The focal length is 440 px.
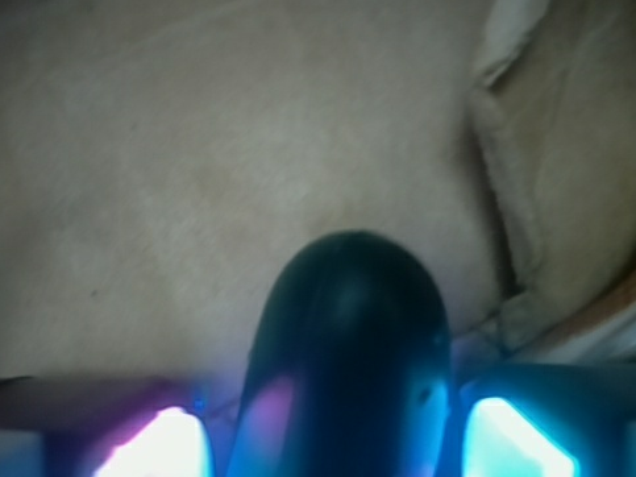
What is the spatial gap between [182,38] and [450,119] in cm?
4.3

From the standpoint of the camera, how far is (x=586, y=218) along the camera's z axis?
0.207ft

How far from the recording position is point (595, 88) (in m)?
0.064

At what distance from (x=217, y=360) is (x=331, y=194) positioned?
3.0 centimetres

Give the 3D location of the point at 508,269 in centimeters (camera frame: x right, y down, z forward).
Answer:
(2.9, 0.5, 6.6)

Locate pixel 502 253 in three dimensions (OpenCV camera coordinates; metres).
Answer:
(0.028, 0.002, 0.066)

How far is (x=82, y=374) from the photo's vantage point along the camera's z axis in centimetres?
6.3

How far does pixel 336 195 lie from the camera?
67 millimetres

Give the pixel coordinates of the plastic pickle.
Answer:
[350,394]

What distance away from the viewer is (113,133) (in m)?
0.066

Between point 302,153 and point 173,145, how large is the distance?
0.77 inches

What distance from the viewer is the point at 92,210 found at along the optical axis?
65 millimetres

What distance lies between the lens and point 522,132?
62mm

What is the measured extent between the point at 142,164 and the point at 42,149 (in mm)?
16

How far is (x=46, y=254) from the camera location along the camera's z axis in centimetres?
6.4
